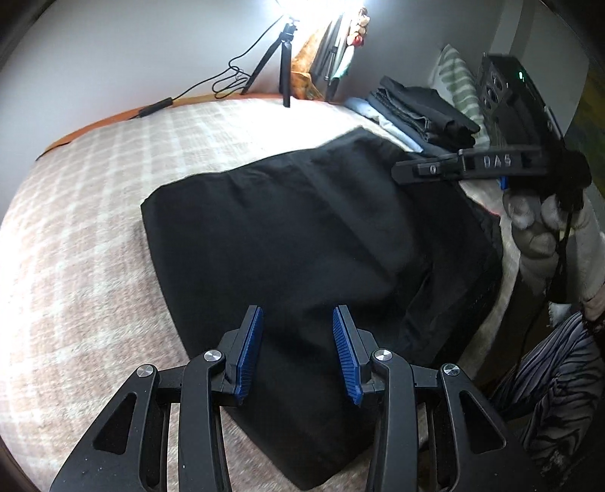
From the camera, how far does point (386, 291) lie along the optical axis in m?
0.148

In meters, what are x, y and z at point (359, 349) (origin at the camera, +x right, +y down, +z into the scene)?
(0.023, 0.038, 0.082)

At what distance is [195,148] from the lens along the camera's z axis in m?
0.237

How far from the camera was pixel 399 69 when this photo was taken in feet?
1.823

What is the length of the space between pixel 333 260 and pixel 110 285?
6.16 inches

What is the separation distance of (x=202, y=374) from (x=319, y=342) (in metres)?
0.072

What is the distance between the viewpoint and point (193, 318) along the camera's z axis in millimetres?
117

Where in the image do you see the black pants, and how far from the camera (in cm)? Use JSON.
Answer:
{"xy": [302, 242], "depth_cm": 16.2}

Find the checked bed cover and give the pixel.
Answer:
(94, 227)

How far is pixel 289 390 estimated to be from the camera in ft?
0.336

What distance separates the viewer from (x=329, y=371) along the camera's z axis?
111 mm

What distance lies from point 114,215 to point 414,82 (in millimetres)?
982

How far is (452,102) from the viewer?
1.963ft

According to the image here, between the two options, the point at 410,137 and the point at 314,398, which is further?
the point at 410,137

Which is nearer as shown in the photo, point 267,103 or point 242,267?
point 242,267

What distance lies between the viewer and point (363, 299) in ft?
0.463

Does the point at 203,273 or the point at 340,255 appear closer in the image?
the point at 203,273

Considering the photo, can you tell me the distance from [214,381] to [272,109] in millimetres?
427

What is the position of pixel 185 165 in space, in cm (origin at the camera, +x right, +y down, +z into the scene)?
(-11.9, -9.0, 21.2)
